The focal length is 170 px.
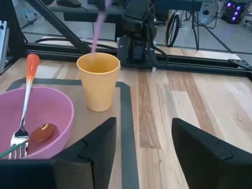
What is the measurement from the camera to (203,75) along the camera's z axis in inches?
20.36

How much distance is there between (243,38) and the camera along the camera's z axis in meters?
3.357

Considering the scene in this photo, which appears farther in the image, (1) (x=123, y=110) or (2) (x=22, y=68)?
(2) (x=22, y=68)

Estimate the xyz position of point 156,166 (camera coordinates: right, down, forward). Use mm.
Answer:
(51, 118, 278)

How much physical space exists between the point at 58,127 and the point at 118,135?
0.112 meters

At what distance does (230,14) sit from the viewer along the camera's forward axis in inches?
160.00

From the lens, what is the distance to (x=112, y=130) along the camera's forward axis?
0.286 feet

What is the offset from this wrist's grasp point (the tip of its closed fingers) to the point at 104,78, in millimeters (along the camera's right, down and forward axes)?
(-50, -48, 190)

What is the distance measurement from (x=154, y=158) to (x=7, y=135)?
25.0cm

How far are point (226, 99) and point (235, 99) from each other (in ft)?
0.083

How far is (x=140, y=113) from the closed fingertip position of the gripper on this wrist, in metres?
0.262

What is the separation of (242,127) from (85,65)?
0.354 metres

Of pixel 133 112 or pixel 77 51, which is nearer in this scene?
pixel 133 112

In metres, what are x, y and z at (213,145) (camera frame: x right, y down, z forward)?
(0.035, 0.021, 0.067)

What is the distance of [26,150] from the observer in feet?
0.868

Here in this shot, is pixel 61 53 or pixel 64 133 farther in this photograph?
pixel 61 53

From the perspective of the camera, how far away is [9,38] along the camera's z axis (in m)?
0.478

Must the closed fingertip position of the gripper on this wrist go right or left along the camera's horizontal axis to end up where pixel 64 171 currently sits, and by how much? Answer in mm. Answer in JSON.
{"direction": "left", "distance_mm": 26}

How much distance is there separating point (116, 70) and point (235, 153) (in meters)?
0.261

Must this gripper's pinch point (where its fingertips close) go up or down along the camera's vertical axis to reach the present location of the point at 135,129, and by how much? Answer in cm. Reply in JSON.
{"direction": "down", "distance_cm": 4.9}

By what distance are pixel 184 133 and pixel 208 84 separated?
44.7 cm

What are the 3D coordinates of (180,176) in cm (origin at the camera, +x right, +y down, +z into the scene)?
(8.6, 13.0, 26.6)

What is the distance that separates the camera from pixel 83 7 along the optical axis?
77.7 cm

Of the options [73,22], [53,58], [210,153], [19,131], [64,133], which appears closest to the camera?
[210,153]

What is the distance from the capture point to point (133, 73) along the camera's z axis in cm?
49.2

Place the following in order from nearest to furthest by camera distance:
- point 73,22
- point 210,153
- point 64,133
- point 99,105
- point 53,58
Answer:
point 210,153 → point 64,133 → point 99,105 → point 53,58 → point 73,22

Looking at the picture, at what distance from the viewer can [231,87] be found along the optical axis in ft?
1.563
